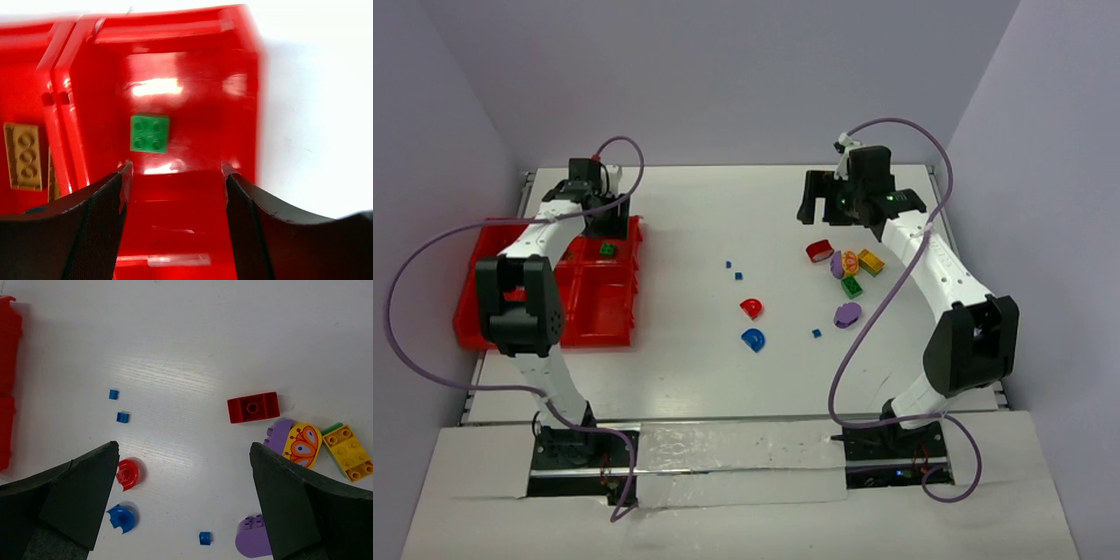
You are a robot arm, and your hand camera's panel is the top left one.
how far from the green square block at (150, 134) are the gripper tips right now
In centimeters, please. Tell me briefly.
6.2 cm away.

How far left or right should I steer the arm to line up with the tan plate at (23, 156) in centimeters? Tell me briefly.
About 15.2 cm left, I think.

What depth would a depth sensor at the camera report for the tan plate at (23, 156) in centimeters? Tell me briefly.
21.9 cm, roughly.

